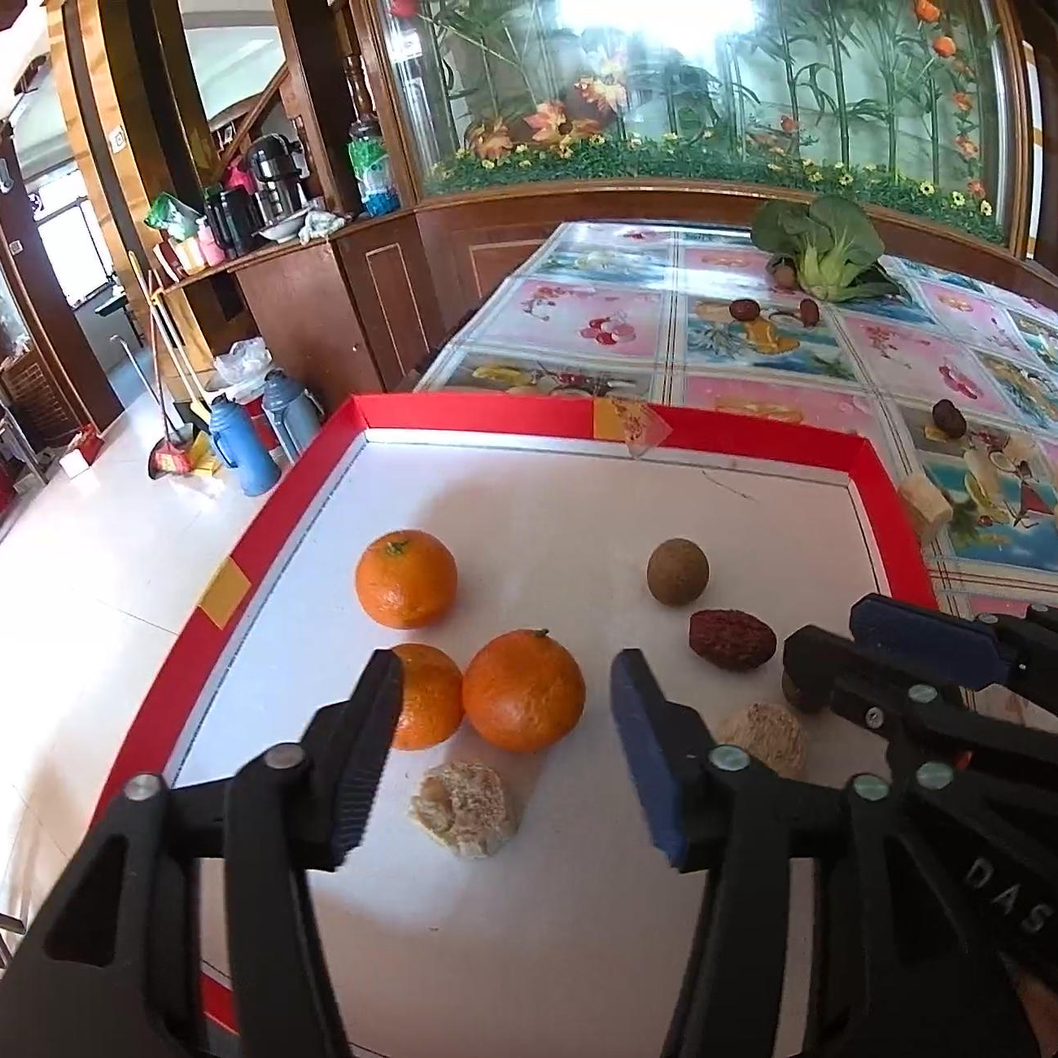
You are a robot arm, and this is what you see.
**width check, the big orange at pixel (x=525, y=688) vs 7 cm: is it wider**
No

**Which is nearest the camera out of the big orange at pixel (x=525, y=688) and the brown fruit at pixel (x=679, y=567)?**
big orange

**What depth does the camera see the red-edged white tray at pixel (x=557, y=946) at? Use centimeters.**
10.1

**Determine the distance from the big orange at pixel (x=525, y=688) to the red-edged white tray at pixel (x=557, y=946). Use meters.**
0.076

